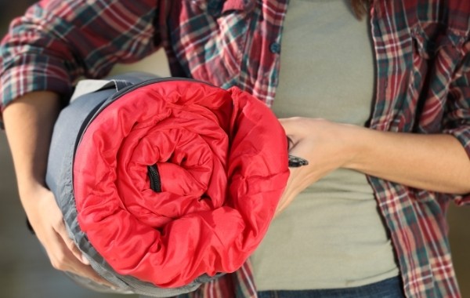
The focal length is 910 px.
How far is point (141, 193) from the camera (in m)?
0.901
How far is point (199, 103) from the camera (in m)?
0.945
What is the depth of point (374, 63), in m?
1.138
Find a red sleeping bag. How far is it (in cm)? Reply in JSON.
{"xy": [190, 174], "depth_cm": 93.0}
